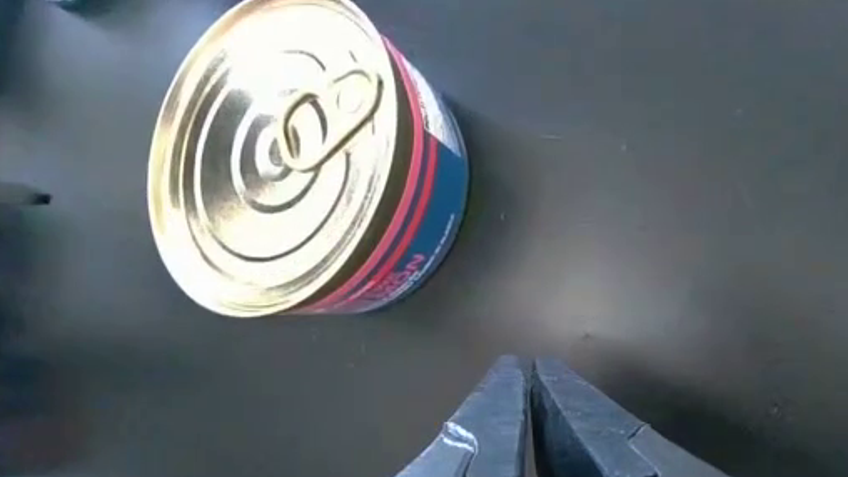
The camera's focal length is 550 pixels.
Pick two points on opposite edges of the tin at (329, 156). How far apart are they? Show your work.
Real span ~ 9.2 cm
Edge pixels: (149, 156), (466, 156)
Span in pixels = 466 - 149 = 317 px
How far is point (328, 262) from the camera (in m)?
0.127
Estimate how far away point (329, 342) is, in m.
0.180
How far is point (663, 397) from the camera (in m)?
0.133
